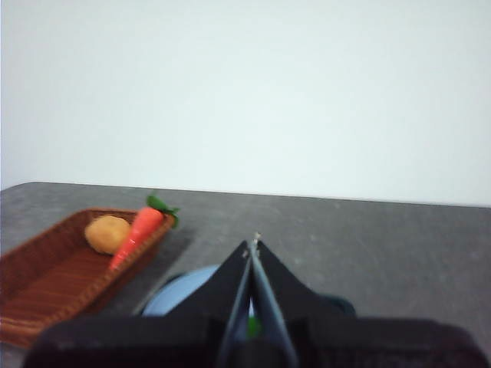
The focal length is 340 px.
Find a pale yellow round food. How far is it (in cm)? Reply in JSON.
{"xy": [106, 231], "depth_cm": 56.1}
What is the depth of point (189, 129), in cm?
82.3
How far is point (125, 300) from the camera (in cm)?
48.7
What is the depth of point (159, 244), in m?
0.589
